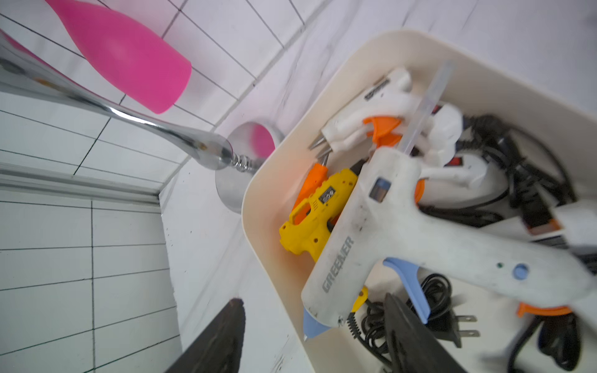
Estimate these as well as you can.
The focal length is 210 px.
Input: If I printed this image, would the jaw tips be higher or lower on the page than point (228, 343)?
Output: The jaw tips are higher in the image.
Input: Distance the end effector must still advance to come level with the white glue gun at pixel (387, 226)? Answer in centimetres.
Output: Approximately 5.2 cm.
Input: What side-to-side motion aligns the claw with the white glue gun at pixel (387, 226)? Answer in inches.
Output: It comes to 2.1 in to the right.
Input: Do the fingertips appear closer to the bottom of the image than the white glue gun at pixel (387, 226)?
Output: Yes.
